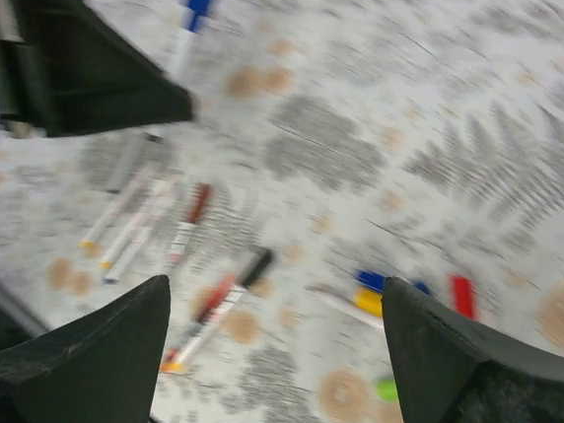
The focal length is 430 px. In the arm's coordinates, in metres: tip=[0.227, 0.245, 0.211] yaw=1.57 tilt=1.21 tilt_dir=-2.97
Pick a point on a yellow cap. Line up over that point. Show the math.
Yellow cap: pixel (368, 299)
Where the gripper would land: (390, 327)
Gap right in the image ≈ -0.013 m
Gap up in the image ≈ 0.021 m
Image right, in the arm's axes = (cos(yaw), sin(yaw)) = (cos(1.57), sin(1.57)) = (0.001, 1.000)
Image up, in the arm's axes = (-sin(yaw), cos(yaw)) = (-1.000, 0.001)
Move = gap right * image right + gap up * image up = -0.013 * (0.001, 1.000) + 0.021 * (-1.000, 0.001) = (-0.021, -0.013) m
Goal = tip + move = (0.227, 0.245) + (-0.021, -0.013) = (0.206, 0.232) m
Distance to move = sqrt((-0.021)^2 + (-0.013)^2) = 0.025 m
Lined up to begin with (within 0.02 m)? 0.025 >= 0.02, so no
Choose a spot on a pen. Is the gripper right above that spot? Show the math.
Pen: pixel (257, 259)
Where the gripper would land: (390, 327)
Gap right in the image ≈ -0.110 m
Gap up in the image ≈ 0.062 m
Image right, in the arm's axes = (cos(yaw), sin(yaw)) = (cos(1.57), sin(1.57)) = (0.001, 1.000)
Image up, in the arm's axes = (-sin(yaw), cos(yaw)) = (-1.000, 0.001)
Move = gap right * image right + gap up * image up = -0.110 * (0.001, 1.000) + 0.062 * (-1.000, 0.001) = (-0.062, -0.110) m
Goal = tip + move = (0.227, 0.245) + (-0.062, -0.110) = (0.165, 0.135) m
Distance to move = sqrt((-0.062)^2 + (-0.110)^2) = 0.126 m
Lined up (within 0.02 m)? 0.126 >= 0.02, so no
